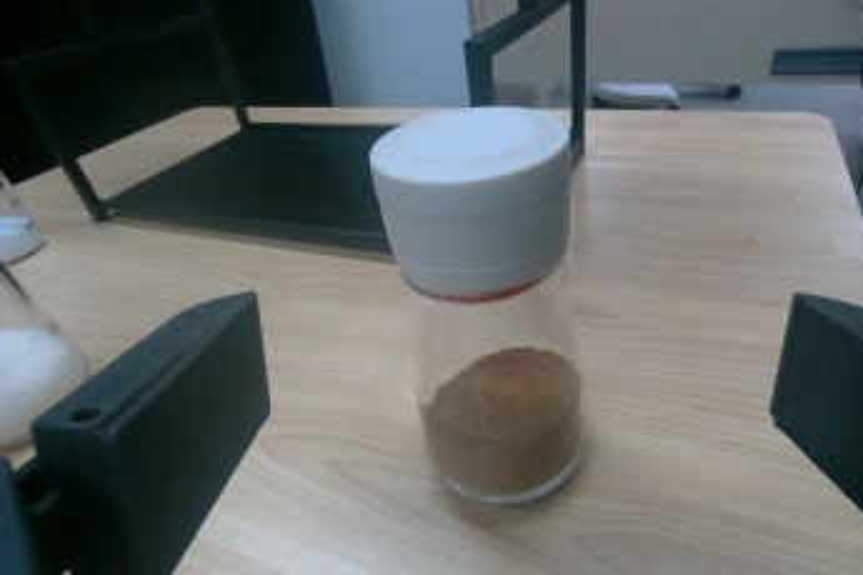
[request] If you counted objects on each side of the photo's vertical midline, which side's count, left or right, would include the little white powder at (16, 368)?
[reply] left
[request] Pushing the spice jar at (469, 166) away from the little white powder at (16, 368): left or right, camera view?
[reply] right
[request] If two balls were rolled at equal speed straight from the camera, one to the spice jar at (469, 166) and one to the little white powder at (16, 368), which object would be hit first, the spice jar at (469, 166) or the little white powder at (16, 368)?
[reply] the spice jar
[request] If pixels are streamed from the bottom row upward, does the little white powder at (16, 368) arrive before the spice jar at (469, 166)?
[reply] yes
